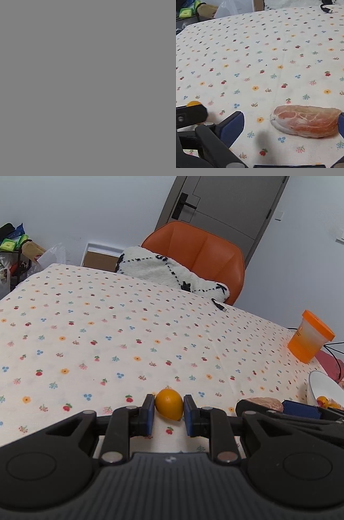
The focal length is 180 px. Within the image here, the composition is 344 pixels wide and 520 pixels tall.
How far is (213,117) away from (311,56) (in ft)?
0.52

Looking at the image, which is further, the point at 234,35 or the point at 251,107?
the point at 234,35

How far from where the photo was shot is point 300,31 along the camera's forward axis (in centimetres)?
31.3

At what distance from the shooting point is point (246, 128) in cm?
19.2

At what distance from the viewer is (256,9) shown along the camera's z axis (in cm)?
156.1

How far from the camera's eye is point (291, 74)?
23.6 cm

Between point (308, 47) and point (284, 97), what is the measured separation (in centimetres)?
10.5

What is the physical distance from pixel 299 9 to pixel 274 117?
308 mm

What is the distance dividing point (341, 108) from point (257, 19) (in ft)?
0.97

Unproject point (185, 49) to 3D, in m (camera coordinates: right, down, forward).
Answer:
(-0.166, -0.074, 0.379)

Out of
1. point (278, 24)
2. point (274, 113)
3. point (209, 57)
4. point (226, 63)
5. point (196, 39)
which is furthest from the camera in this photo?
point (196, 39)

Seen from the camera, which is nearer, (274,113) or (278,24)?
(274,113)

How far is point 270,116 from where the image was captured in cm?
19.5

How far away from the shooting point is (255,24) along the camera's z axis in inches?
14.97

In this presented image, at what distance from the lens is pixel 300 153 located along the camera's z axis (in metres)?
0.16

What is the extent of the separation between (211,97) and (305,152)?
0.469ft

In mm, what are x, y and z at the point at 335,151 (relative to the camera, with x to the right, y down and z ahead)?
(65, 62, 146)

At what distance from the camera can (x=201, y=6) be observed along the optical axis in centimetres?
156.7

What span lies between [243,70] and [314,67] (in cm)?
10.1

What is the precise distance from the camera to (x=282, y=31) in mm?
329

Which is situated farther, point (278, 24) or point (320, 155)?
point (278, 24)

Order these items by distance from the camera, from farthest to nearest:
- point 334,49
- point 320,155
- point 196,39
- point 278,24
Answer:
point 196,39 → point 278,24 → point 334,49 → point 320,155

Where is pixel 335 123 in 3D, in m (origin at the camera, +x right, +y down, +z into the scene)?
(0.066, 0.036, 0.151)
